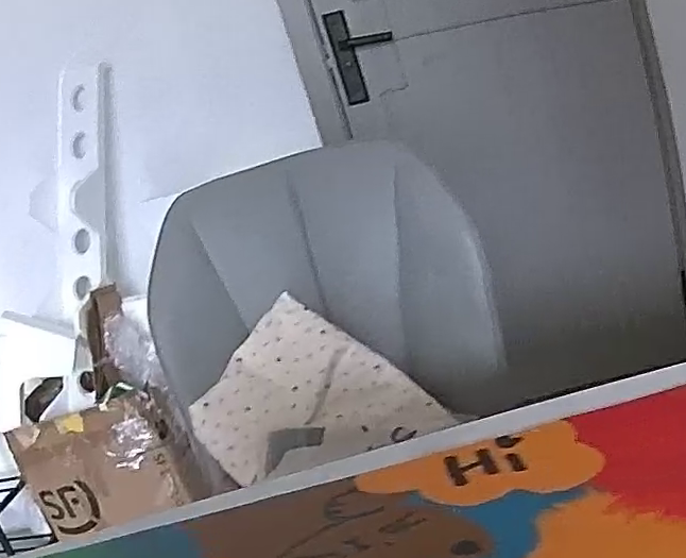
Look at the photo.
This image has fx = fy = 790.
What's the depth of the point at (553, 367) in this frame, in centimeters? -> Roughly 210.3 centimeters.
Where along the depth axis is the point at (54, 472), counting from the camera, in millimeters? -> Around 1771 millimeters.
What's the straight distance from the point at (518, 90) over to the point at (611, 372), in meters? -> The distance is about 0.804 meters.
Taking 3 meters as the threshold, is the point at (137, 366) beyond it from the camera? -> no
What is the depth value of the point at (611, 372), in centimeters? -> The point at (611, 372) sits about 211.2 centimeters away.
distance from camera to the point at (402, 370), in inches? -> That's 44.1 inches.
